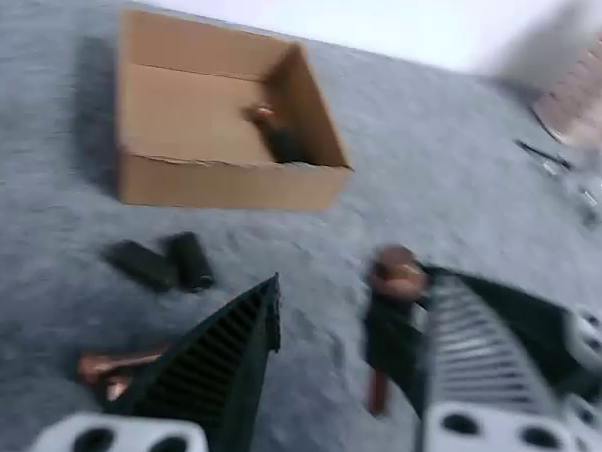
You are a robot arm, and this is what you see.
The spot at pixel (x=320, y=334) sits 11in from the camera.
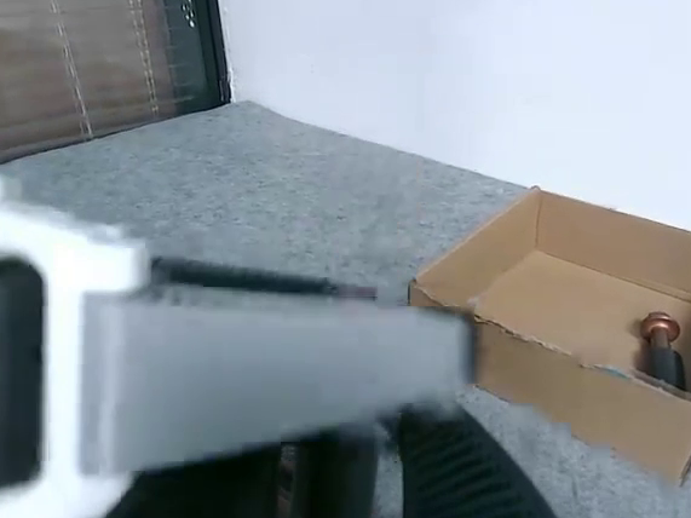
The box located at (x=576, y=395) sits 10in from the camera.
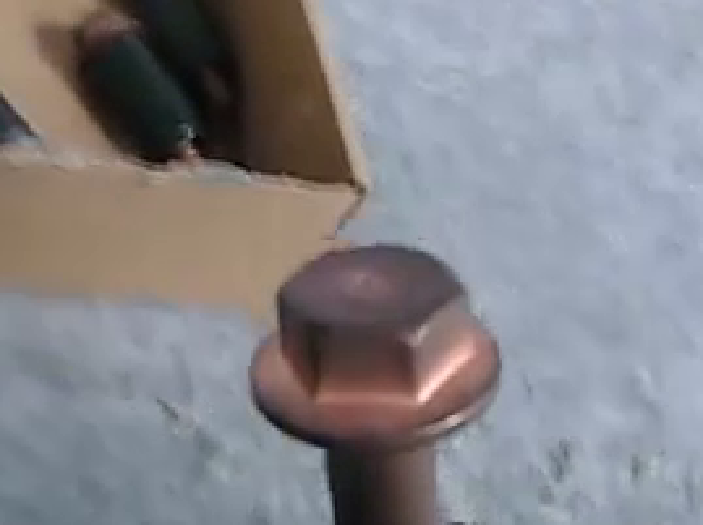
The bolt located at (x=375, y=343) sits 4in from the camera.
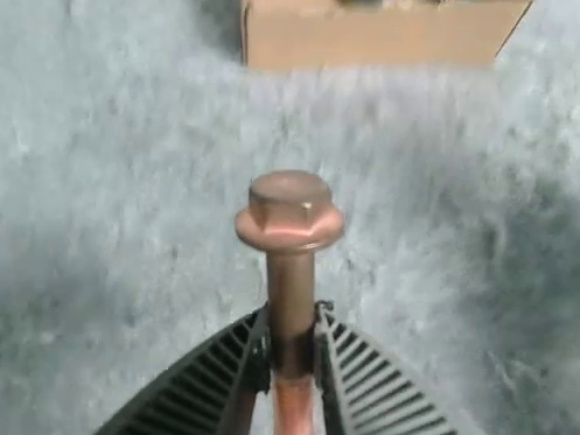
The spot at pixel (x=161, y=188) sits 11in from the camera.
